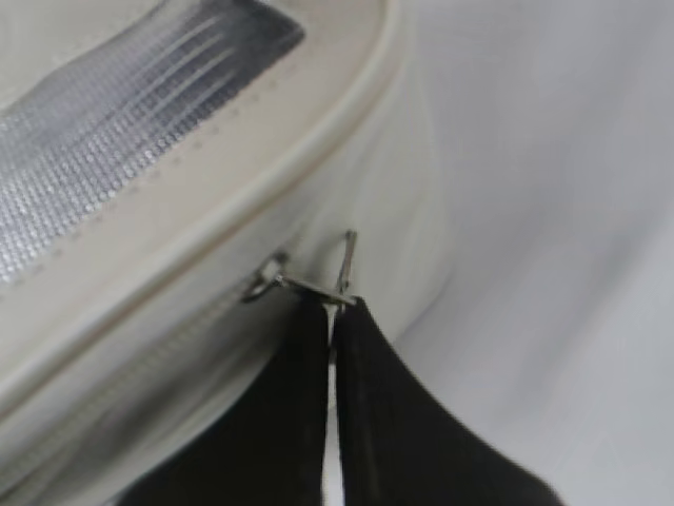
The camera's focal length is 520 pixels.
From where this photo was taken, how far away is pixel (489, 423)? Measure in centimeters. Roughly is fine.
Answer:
18 centimeters.
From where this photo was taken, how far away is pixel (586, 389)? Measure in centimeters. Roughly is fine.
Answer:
17 centimeters.
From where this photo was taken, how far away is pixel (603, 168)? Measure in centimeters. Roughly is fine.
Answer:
18 centimeters.
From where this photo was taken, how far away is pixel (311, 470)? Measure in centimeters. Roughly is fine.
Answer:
6 centimeters.
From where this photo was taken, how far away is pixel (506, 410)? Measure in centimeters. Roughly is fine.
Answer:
18 centimeters.
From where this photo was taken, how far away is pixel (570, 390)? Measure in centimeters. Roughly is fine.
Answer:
17 centimeters.
